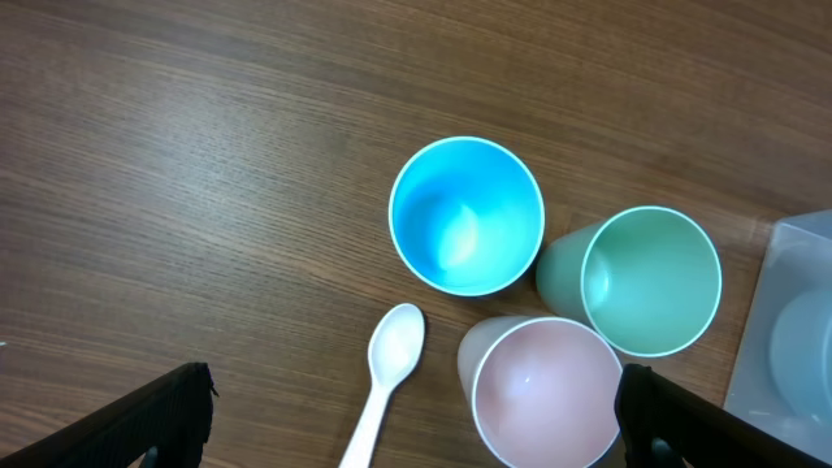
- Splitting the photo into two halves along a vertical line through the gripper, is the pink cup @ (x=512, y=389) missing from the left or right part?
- Left
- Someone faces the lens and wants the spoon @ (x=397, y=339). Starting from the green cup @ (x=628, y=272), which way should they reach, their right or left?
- Right
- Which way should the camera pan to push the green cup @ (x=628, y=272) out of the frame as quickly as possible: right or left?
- Left
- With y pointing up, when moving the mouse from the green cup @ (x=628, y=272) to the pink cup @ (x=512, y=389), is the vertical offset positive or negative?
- Negative
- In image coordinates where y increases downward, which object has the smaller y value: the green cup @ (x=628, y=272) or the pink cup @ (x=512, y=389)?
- The green cup
